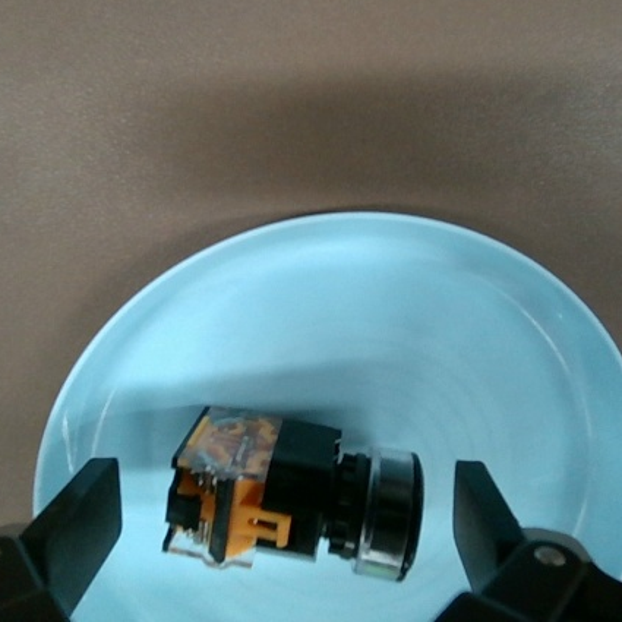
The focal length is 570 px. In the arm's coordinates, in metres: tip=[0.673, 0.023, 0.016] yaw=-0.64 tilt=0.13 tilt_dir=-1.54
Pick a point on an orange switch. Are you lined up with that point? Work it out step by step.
Orange switch: pixel (290, 492)
Spot straight below the gripper: (286, 491)
Error right in the picture ≈ 0.001 m
Error up in the picture ≈ 0.008 m
Picture right, in the arm's axes = (cos(yaw), sin(yaw)) = (cos(-0.64), sin(-0.64)) = (0.802, -0.597)
Picture up, in the arm's axes = (-sin(yaw), cos(yaw)) = (0.597, 0.802)
Move = error right * picture right + error up * picture up = 0.001 * (0.802, -0.597) + 0.008 * (0.597, 0.802) = (0.006, 0.006) m
Target = tip + move = (0.673, 0.023) + (0.006, 0.006) = (0.679, 0.029) m
Distance to move = sqrt(0.006^2 + 0.006^2) = 0.008 m
Lined up (within 0.02 m)? 0.008 < 0.02, so yes
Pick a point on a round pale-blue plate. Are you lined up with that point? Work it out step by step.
Round pale-blue plate: pixel (537, 344)
Spot straight below the gripper: (286, 491)
Error right in the picture ≈ 0.078 m
Error up in the picture ≈ 0.038 m
Picture right, in the arm's axes = (cos(yaw), sin(yaw)) = (cos(-0.64), sin(-0.64)) = (0.802, -0.597)
Picture up, in the arm's axes = (-sin(yaw), cos(yaw)) = (0.597, 0.802)
Move = error right * picture right + error up * picture up = 0.078 * (0.802, -0.597) + 0.038 * (0.597, 0.802) = (0.085, -0.016) m
Target = tip + move = (0.673, 0.023) + (0.085, -0.016) = (0.758, 0.007) m
Distance to move = sqrt(0.085^2 + (-0.016)^2) = 0.086 m
Lined up (within 0.02 m)? 0.086 >= 0.02, so no
